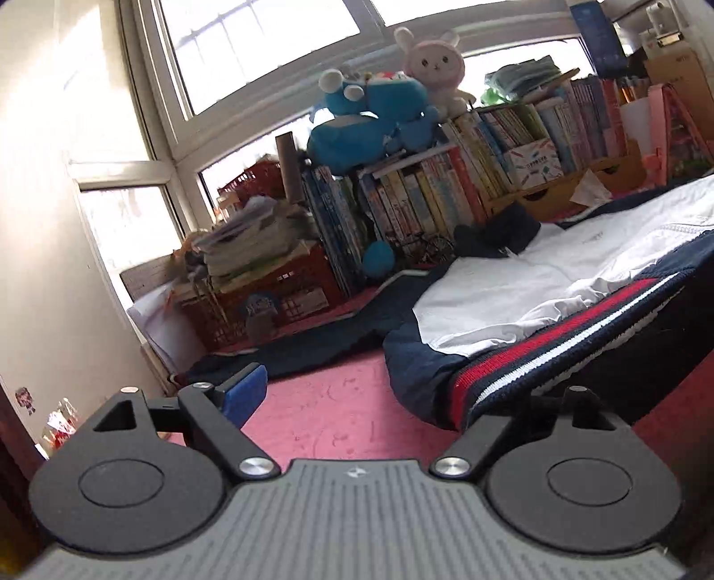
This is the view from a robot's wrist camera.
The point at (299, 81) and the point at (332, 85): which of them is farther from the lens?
the point at (299, 81)

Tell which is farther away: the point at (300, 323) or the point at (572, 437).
the point at (300, 323)

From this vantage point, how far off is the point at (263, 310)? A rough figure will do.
about 727 mm

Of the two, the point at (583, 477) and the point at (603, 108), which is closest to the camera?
the point at (583, 477)

